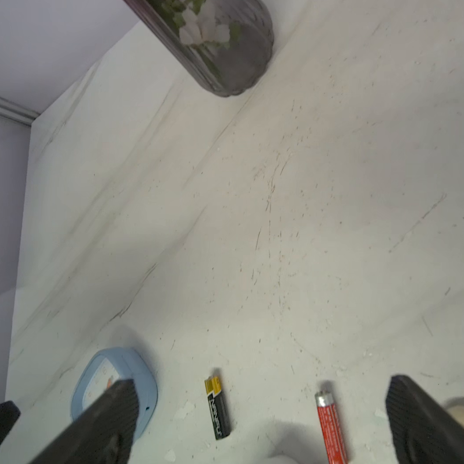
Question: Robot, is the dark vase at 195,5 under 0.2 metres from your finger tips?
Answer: No.

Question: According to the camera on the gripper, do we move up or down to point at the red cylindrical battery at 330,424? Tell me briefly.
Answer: Needs to go down.

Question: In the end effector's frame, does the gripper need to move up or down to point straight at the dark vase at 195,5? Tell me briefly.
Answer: Move up.

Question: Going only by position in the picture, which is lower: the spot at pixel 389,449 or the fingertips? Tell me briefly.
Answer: In the picture, the spot at pixel 389,449 appears lower than the fingertips.

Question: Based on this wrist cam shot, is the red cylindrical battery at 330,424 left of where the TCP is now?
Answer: No.

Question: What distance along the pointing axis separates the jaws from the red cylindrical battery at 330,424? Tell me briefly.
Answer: Still 0.073 metres.

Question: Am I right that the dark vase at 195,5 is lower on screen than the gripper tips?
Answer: No.

